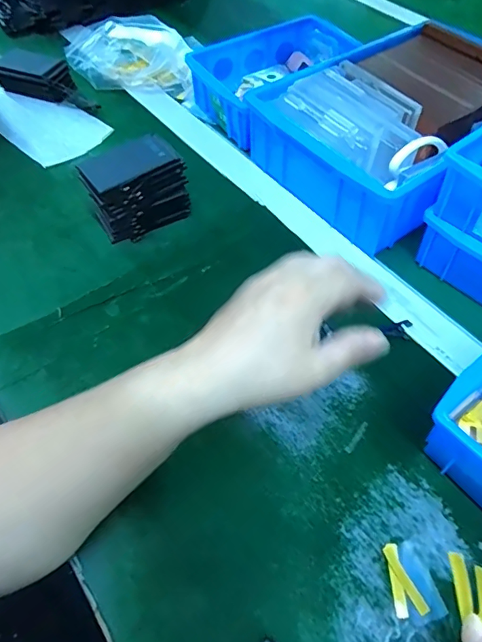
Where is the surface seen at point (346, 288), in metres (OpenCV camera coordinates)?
(0.061, -0.019, 0.274)

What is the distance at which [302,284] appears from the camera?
26.6cm

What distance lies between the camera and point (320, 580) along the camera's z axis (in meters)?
0.301

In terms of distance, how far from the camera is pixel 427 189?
42.1cm

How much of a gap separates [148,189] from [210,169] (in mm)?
143

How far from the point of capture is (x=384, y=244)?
0.456 meters

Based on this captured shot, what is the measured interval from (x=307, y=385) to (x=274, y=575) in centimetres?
12.8

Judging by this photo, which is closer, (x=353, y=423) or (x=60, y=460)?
(x=60, y=460)

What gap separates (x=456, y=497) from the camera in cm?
32.7

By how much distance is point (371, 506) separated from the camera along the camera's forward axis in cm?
32.6

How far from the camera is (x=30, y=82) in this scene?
614 mm

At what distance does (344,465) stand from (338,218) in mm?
236

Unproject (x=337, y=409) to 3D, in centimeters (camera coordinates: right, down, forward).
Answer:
(7.3, 6.6, 36.5)

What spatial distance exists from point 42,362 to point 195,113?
1.252 feet

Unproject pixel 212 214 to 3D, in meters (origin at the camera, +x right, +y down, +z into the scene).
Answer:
(-0.030, -0.111, 0.491)

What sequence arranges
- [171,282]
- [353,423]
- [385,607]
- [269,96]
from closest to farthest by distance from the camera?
[385,607] < [353,423] < [171,282] < [269,96]

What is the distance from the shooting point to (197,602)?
0.295m

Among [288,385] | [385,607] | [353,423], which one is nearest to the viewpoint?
[288,385]

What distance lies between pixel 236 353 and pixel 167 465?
0.130 meters

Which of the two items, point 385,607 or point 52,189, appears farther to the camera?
point 52,189

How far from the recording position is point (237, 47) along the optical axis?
1.947 feet

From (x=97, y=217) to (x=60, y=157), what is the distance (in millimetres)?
110
